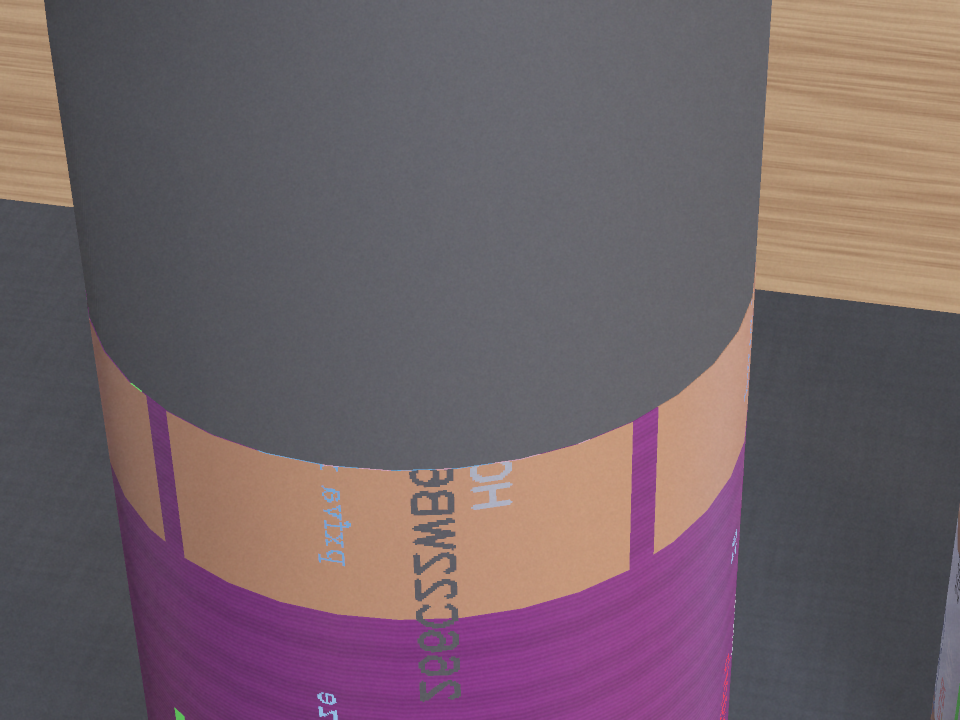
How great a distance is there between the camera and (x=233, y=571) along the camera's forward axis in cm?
25.6

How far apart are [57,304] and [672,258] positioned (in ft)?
1.008

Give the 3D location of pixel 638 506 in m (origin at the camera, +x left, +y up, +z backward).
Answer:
(-0.017, -0.016, -0.253)

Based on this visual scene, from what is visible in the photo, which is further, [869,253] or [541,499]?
[869,253]

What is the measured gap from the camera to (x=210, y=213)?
227 mm

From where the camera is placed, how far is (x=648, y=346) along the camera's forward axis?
241mm

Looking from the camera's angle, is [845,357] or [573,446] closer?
[573,446]

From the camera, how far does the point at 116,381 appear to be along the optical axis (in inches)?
10.09

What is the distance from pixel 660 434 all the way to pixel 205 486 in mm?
48

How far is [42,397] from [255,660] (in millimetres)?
244

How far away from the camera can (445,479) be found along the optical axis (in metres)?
0.240

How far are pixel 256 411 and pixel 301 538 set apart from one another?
0.64 inches

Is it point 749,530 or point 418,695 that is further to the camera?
point 749,530

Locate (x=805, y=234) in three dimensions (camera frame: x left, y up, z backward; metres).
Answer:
(-0.247, 0.095, -1.798)

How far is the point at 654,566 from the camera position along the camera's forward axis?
0.856 feet

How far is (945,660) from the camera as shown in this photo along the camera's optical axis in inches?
14.67

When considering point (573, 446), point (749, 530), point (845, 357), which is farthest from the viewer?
point (845, 357)

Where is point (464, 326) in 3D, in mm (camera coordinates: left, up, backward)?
(2, 3, -229)

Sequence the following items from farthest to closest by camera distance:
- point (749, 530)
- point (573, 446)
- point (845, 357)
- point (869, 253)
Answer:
point (869, 253) → point (845, 357) → point (749, 530) → point (573, 446)

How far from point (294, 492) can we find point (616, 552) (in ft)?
0.119

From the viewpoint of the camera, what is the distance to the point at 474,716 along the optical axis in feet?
0.858

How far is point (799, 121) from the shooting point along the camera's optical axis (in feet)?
6.328

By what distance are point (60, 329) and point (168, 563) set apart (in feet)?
0.848
